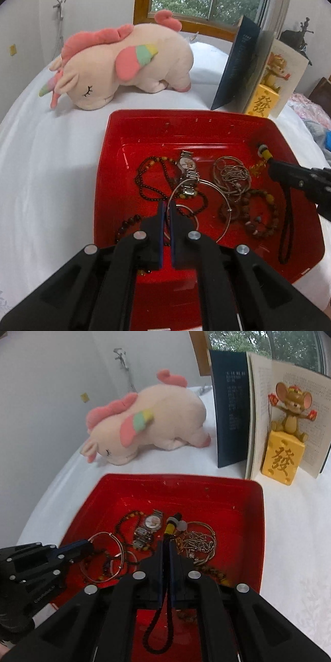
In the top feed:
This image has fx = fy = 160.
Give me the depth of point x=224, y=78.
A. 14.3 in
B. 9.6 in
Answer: B. 9.6 in
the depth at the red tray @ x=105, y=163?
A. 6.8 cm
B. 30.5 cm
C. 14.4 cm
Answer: C. 14.4 cm
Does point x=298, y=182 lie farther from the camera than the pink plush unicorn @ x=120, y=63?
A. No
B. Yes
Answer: A. No
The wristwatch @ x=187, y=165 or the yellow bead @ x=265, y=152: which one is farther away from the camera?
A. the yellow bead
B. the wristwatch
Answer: B. the wristwatch
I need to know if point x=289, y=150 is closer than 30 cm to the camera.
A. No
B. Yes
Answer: B. Yes
